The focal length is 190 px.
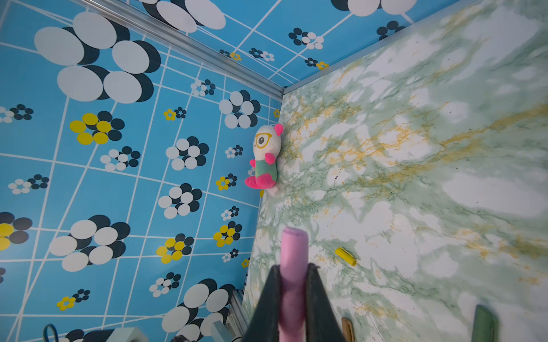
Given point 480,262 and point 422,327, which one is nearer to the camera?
point 480,262

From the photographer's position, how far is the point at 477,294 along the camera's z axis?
0.207 m

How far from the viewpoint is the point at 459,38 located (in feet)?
0.882

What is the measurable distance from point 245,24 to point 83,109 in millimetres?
445

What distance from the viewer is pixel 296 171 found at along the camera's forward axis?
528 millimetres

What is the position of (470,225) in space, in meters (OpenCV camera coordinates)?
(0.210, 0.066, 0.222)

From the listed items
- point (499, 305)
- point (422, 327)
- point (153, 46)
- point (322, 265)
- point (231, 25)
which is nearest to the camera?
point (499, 305)

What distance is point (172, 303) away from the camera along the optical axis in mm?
610

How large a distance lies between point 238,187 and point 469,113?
0.632 m

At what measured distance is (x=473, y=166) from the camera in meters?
0.231

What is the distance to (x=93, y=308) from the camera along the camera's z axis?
0.510 meters

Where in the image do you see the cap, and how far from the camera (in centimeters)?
(293,254), 8.4 centimeters

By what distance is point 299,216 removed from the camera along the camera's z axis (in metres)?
0.479

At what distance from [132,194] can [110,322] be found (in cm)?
33.6

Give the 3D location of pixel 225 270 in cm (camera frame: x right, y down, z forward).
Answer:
(-23.3, 35.8, 69.4)

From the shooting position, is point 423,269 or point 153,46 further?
point 153,46

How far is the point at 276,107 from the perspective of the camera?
2.507 ft

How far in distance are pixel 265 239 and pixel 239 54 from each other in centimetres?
54.5
